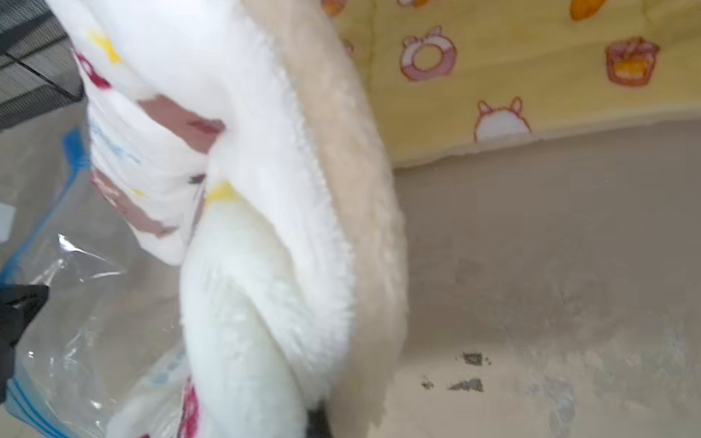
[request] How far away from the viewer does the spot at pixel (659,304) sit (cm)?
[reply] About 35.8 centimetres from the camera.
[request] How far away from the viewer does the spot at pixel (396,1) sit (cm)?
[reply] About 48.3 centimetres from the camera.
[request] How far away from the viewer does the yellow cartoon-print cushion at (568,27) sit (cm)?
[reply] About 41.2 centimetres from the camera.
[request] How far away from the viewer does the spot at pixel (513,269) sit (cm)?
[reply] About 39.6 centimetres from the camera.
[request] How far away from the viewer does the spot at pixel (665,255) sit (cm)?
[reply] About 36.5 centimetres from the camera.
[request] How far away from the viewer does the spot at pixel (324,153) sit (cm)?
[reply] About 7.2 centimetres from the camera.
